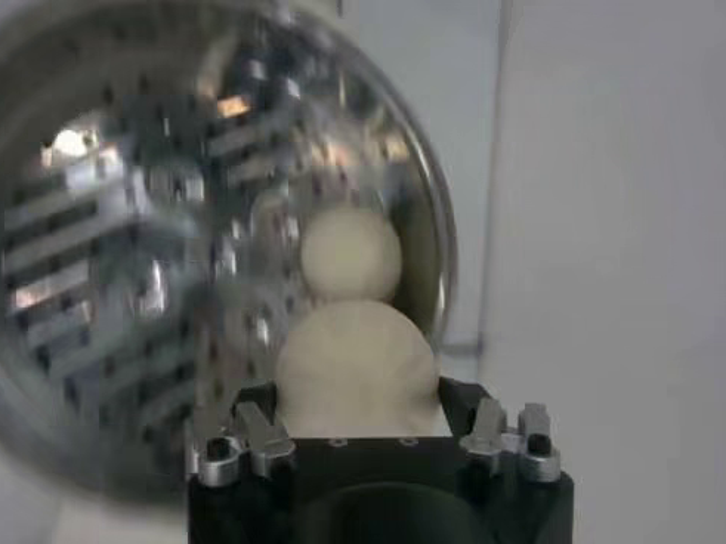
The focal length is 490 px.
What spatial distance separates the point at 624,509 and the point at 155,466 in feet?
1.266

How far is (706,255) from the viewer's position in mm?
424

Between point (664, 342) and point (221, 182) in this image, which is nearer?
point (221, 182)

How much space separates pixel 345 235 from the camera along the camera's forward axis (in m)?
0.327

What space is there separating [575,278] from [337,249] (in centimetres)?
32.1

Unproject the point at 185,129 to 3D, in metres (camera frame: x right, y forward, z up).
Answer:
(-0.124, 0.334, 0.099)

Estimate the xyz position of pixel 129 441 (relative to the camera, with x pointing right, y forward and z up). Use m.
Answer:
(-0.143, 0.288, -0.103)

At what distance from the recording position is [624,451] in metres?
0.436

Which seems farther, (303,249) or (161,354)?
(303,249)

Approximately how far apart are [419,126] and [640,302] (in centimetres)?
28.5

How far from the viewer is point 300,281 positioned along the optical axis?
13.77 inches

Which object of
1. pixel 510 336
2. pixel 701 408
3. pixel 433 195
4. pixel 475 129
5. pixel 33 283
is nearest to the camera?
pixel 33 283

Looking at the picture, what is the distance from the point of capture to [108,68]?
0.314 metres

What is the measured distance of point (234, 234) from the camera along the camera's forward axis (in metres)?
0.336

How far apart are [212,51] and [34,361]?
0.226m

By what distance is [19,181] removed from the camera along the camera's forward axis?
284mm

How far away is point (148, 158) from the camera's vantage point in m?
0.320

